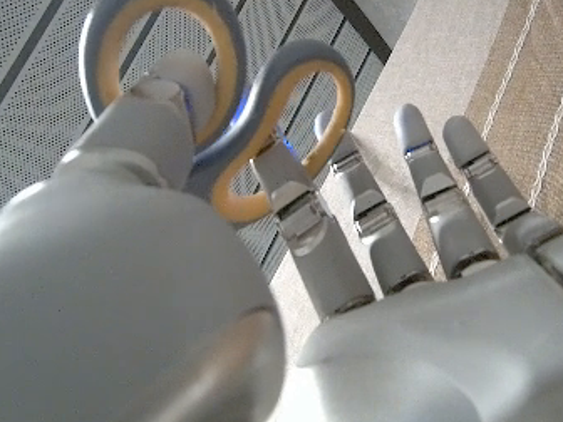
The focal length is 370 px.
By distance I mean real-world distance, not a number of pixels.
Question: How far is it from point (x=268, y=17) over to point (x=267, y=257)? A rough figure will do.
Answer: 3 feet.

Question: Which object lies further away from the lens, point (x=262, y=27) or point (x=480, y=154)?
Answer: Point (x=262, y=27).

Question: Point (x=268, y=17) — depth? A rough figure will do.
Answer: 5 feet.

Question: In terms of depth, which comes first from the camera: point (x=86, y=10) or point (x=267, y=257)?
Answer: Point (x=86, y=10).

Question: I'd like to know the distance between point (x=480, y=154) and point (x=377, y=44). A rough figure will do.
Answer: 6 feet.

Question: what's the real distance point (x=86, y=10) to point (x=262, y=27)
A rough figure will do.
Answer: 2 feet.

